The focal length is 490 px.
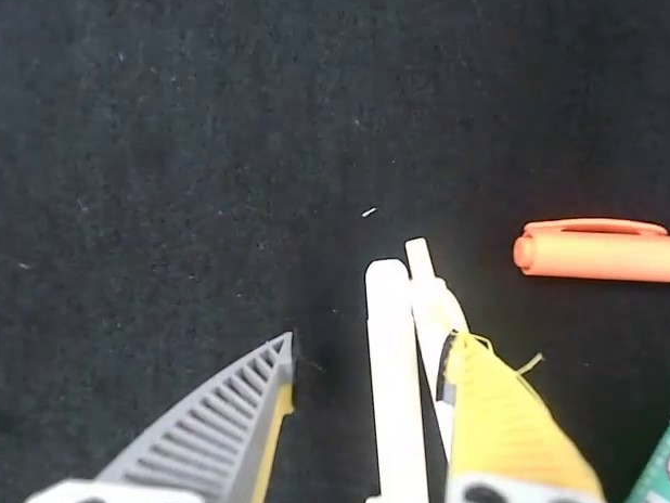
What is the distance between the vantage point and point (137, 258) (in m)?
0.15

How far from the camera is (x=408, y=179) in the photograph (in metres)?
0.15

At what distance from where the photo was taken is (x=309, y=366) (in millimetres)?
156

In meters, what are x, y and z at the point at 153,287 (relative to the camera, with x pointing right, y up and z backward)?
(-0.057, -0.011, -0.152)

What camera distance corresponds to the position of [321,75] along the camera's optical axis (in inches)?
5.94

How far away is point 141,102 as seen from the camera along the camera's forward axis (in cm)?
15.3

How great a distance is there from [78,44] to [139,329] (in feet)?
0.30

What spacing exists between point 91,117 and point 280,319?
0.09 m

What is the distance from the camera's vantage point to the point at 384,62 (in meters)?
0.15

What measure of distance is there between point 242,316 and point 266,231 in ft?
0.09

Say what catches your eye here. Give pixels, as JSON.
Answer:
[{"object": "white pen", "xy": [395, 405]}, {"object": "cream pen", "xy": [432, 302]}]

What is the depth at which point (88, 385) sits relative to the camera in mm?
156

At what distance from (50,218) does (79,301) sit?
0.03 m

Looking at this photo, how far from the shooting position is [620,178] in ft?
0.49

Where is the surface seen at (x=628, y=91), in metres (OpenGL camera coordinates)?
(0.088, 0.048, -0.149)
